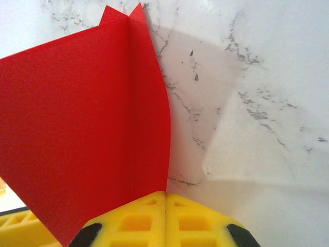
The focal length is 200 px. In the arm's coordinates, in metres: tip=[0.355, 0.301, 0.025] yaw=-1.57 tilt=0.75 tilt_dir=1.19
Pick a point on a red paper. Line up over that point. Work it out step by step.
Red paper: at (87, 128)
Spot straight below the gripper: (180, 194)
Offset right in the image ≈ -0.027 m
Offset up in the image ≈ 0.034 m
Image right, in the arm's axes = (cos(yaw), sin(yaw)) = (cos(-1.57), sin(-1.57)) = (0.001, -1.000)
Image up, in the arm's axes = (-sin(yaw), cos(yaw)) = (1.000, 0.001)
Move = offset right · image right + offset up · image up = -0.027 · (0.001, -1.000) + 0.034 · (1.000, 0.001) = (0.034, 0.027) m
New position = tip + move = (0.355, 0.301) + (0.034, 0.027) = (0.389, 0.328) m
Length of the move = √(0.034² + 0.027²) = 0.043 m
Lined up already (within 0.02 m)? 0.043 ≥ 0.02, so no
